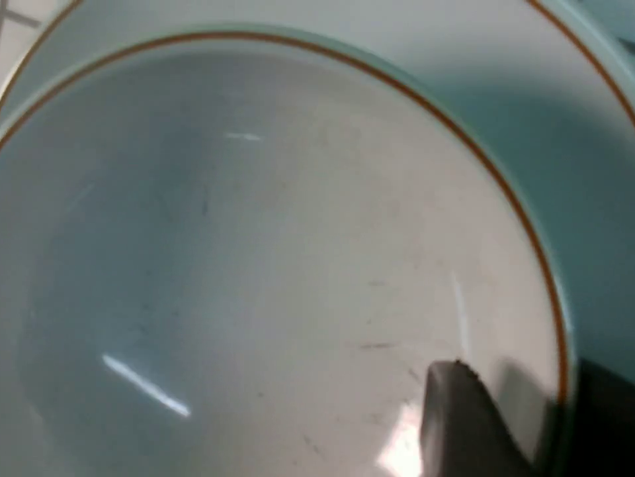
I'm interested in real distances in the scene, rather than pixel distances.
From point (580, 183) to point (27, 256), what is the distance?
0.396 feet

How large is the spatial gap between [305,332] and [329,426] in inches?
0.90

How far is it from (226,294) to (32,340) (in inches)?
1.81

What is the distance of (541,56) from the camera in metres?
0.12

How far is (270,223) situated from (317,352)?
0.107 feet

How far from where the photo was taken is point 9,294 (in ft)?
0.43

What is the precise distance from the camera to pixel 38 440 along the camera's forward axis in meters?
0.13

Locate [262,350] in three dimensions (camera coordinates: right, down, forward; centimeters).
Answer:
(-1.3, 2.7, 14.5)

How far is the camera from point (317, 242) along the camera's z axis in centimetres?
14.1

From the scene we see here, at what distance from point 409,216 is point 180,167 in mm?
53

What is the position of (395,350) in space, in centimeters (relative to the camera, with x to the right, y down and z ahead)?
(1.8, 2.6, 13.8)

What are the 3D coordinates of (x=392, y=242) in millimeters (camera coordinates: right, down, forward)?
(17, 1, 137)

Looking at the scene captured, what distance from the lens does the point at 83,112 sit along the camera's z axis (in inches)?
4.79

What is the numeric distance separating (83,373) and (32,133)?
57mm

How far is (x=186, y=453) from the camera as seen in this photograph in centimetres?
14.9

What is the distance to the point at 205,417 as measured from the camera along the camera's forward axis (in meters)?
0.15

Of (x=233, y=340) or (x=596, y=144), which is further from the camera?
(x=233, y=340)

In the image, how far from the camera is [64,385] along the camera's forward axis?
0.14 metres

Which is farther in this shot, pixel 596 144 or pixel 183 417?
pixel 183 417

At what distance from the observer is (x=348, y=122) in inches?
5.08
